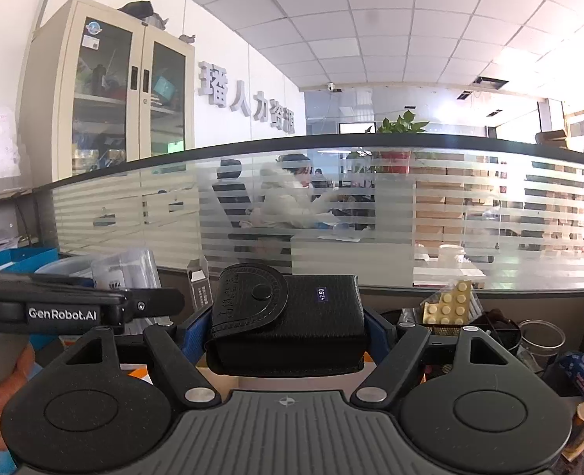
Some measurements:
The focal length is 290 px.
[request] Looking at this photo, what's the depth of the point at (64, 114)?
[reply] Around 0.68 m
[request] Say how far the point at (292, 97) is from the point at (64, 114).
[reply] Around 3.94 m
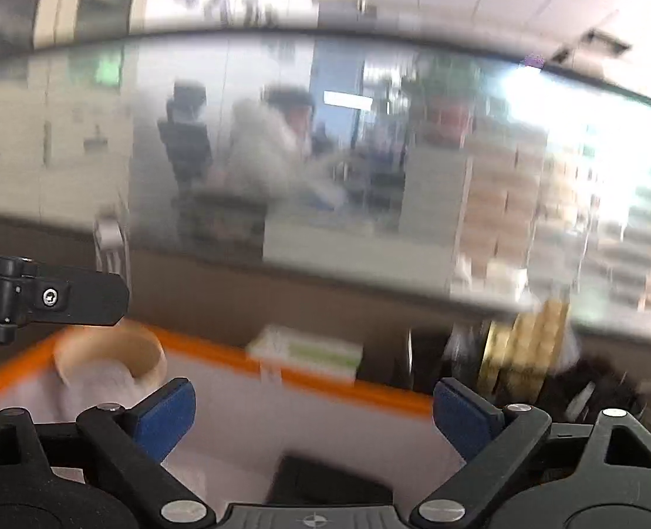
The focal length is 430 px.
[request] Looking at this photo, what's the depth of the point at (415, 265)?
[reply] Around 0.36 m
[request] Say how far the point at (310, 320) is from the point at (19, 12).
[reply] Around 1.04 m
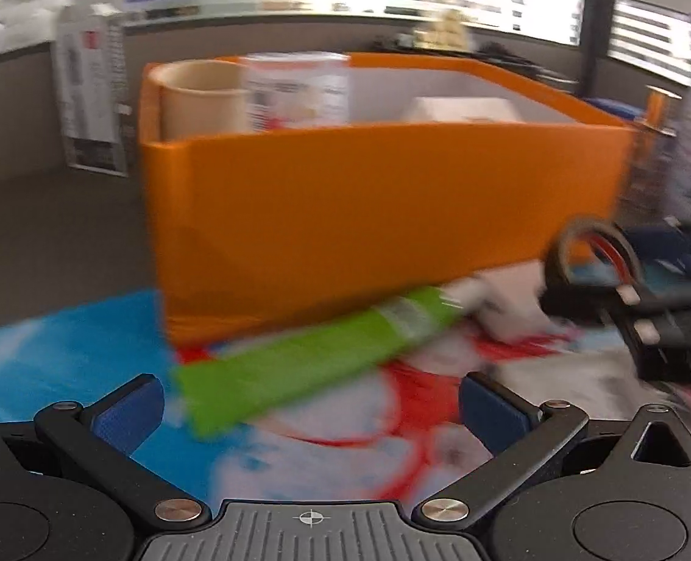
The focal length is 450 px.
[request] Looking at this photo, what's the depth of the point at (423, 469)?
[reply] Around 0.17 m
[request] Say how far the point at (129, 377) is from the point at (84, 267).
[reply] Around 0.11 m
